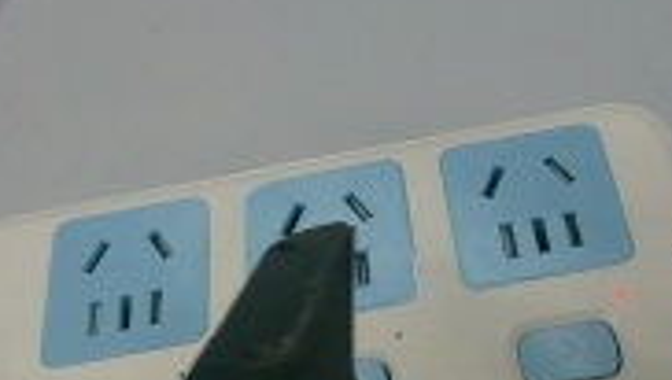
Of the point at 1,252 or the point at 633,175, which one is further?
the point at 1,252

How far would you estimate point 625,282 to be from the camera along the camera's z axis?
0.144m

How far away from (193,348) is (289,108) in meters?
0.088

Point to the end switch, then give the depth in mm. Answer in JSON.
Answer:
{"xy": [563, 352], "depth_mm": 139}

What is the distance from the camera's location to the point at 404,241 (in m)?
0.159

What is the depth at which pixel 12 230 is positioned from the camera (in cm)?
18.4

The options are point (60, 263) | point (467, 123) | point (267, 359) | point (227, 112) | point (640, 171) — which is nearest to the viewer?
point (267, 359)

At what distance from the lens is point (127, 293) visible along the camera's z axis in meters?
0.168

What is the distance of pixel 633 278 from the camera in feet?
0.471

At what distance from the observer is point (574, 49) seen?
21.6cm

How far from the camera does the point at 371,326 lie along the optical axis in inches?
5.94

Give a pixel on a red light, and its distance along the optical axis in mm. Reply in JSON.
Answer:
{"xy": [625, 296], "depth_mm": 142}

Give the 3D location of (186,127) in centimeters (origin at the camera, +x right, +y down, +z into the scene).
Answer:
(-4.0, -1.7, 23.1)

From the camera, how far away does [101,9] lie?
26.6 cm

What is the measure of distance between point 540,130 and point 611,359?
0.174 ft

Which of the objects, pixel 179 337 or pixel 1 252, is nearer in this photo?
pixel 179 337

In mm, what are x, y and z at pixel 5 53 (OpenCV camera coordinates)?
(-99, -41, 264)

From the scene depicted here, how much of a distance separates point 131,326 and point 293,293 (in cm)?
8.7

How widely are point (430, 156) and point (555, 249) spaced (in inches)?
1.35
